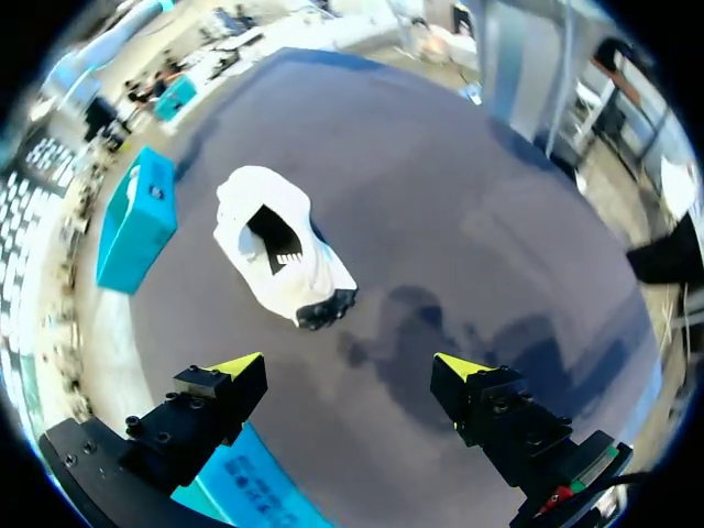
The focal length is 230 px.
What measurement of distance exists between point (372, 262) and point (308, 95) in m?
0.444

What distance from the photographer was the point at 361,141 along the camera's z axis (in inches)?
13.59

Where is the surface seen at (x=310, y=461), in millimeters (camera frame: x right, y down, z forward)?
(-55, 268, 240)

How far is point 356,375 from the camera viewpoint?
0.260 m

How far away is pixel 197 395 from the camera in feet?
0.197

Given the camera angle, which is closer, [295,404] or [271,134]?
[295,404]

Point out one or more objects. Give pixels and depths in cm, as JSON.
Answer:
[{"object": "shoe", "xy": [281, 248], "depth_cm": 28.8}]

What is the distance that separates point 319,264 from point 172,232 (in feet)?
1.489

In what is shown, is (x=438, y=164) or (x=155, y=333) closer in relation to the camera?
(x=438, y=164)

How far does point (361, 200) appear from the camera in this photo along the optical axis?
316 millimetres

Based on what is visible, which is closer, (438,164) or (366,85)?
(438,164)

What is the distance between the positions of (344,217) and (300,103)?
1.119 feet

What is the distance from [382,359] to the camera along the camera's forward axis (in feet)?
0.845

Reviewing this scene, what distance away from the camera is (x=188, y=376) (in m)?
0.065

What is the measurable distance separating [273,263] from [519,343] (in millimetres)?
323

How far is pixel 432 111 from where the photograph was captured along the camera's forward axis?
1.068ft

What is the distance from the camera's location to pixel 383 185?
12.33 inches

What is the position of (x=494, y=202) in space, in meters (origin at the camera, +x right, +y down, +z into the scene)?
(0.196, -0.090, 0.263)
